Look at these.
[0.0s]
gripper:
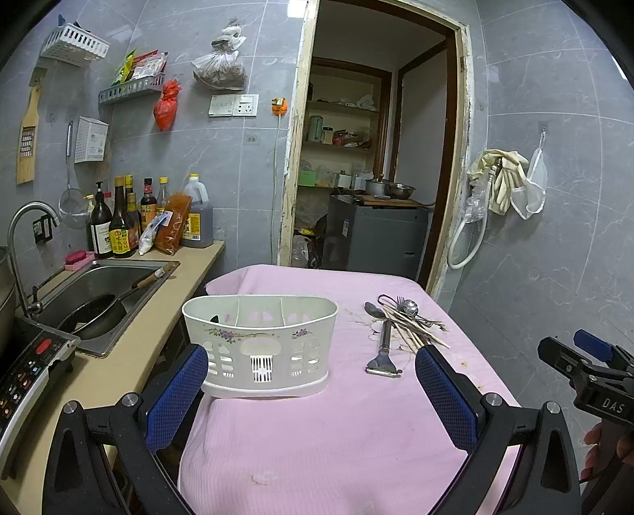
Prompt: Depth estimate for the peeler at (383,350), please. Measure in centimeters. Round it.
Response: 40

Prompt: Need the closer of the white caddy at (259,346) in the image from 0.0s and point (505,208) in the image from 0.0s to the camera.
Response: white caddy at (259,346) in the image from 0.0s

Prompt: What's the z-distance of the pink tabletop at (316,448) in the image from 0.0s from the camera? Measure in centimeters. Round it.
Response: 22

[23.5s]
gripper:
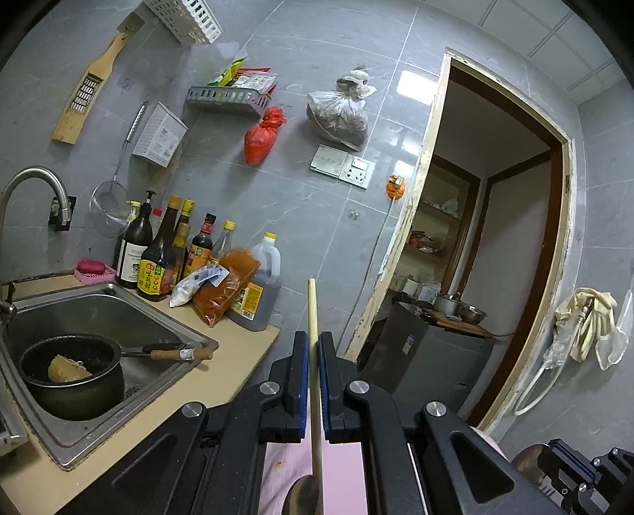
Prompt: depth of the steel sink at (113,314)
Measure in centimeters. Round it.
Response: 43

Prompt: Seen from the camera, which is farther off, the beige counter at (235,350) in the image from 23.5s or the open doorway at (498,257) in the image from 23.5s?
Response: open doorway

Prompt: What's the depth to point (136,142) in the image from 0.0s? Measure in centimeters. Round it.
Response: 69

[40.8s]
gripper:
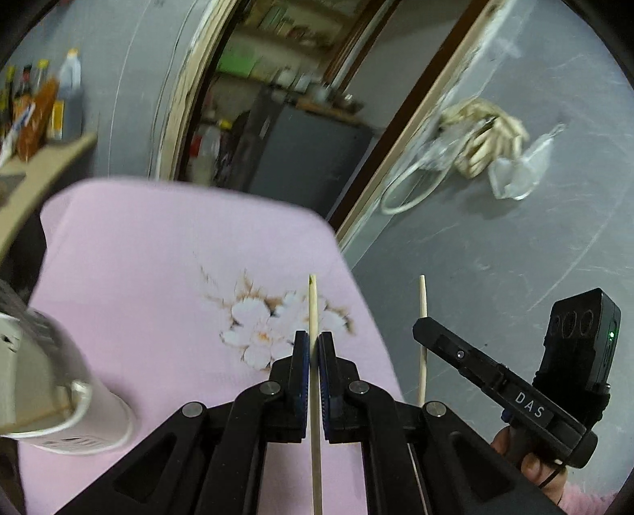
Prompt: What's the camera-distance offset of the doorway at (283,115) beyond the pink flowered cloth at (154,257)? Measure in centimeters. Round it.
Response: 63

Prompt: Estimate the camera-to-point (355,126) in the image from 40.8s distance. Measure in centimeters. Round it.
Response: 106

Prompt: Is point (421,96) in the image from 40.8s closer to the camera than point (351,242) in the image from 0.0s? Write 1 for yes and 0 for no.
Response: 1

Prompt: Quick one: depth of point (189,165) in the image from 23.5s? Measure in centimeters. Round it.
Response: 72

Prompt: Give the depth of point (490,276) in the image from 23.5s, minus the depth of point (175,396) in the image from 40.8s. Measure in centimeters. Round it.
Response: 118

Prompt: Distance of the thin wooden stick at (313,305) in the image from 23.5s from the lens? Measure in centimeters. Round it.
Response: 13

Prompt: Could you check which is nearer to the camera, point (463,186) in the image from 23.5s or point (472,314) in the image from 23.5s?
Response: point (472,314) in the image from 23.5s

